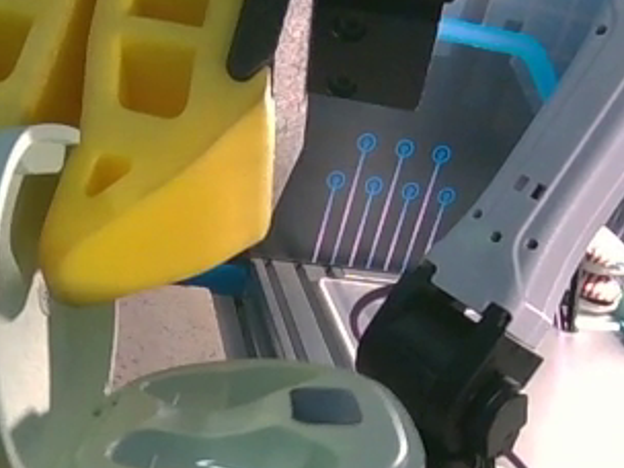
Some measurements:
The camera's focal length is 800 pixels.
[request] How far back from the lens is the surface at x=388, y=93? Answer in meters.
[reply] 0.169 m, roughly.
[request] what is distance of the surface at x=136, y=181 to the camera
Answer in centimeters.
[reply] I'd estimate 9.9 cm.
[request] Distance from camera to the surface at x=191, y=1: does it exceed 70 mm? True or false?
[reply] True
